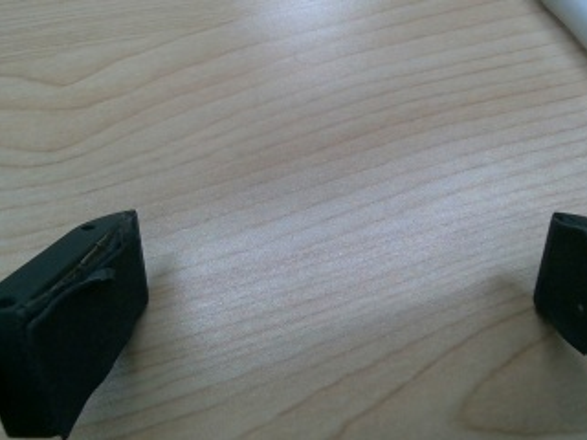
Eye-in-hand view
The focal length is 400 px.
Which would the camera see as farther away: the point at x=0, y=107 or the point at x=433, y=325?
Answer:
the point at x=0, y=107
Which would the camera see as farther away: the point at x=472, y=330 or the point at x=101, y=266?
Answer:
the point at x=472, y=330
Which would the camera see as farther away: the point at x=356, y=184 or the point at x=560, y=255?
Answer:
the point at x=356, y=184
What's the depth to the point at x=208, y=338?
Answer:
about 0.094 m
what's the real distance the point at x=472, y=330 to the point at x=433, y=325
Answer:
about 0.009 m
If I drew a straight line from the point at x=0, y=107 to the point at x=560, y=255, how long would it be?
Answer:
about 0.154 m
